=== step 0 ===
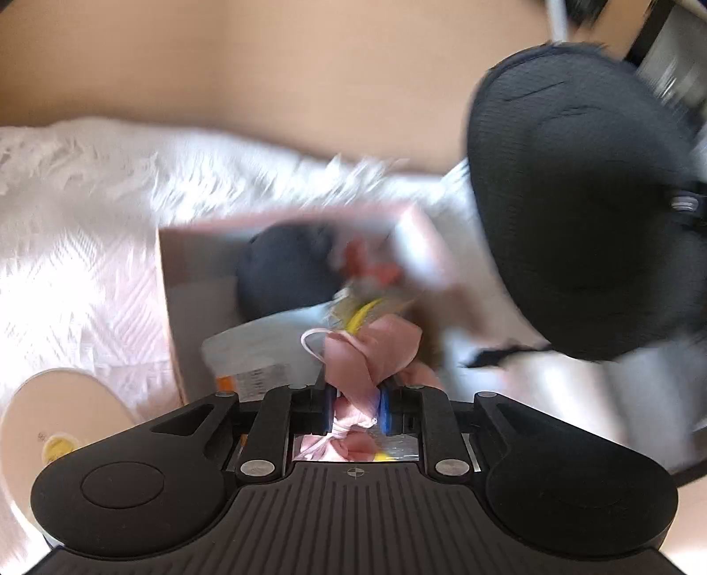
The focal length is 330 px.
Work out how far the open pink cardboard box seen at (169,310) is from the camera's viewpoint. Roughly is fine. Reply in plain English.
Somewhere near 15 cm.
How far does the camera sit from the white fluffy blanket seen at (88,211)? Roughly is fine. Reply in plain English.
That's 16 cm.
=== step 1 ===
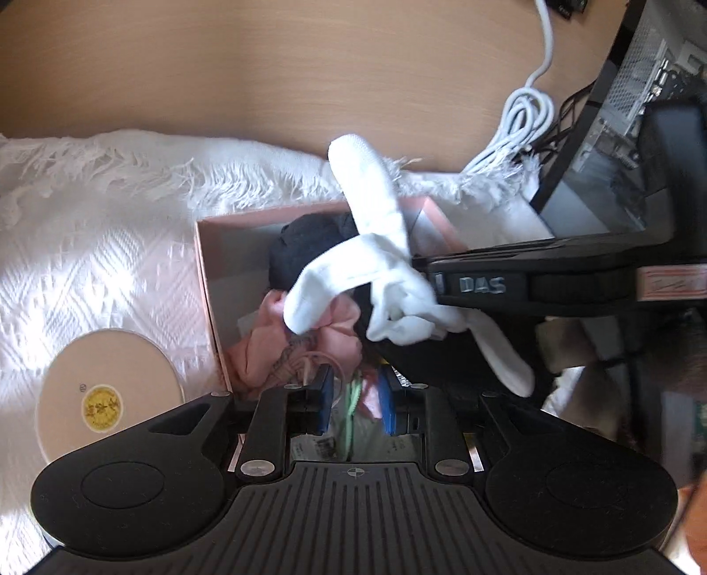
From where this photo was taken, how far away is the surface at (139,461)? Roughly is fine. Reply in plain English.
About 5 cm.
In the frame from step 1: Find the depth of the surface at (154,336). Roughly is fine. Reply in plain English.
20 cm, roughly.
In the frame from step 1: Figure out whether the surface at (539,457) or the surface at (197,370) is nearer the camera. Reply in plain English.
The closer one is the surface at (539,457).
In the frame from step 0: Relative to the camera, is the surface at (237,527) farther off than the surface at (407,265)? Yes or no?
no
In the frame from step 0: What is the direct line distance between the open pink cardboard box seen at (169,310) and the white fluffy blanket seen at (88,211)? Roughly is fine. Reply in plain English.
The distance is about 11 cm.
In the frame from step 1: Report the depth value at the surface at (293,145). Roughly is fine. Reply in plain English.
Roughly 28 cm from the viewpoint.
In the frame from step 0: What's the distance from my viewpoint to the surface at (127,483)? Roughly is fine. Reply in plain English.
Maybe 5 cm.
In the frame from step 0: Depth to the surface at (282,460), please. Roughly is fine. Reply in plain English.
It's roughly 6 cm from the lens.
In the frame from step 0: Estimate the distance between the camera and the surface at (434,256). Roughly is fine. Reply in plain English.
That's 25 cm.
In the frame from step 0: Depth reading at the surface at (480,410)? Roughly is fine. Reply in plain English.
That's 8 cm.
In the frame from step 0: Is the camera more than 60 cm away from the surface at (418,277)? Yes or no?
no
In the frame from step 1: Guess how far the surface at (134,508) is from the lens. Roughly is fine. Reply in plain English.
Its depth is about 4 cm.
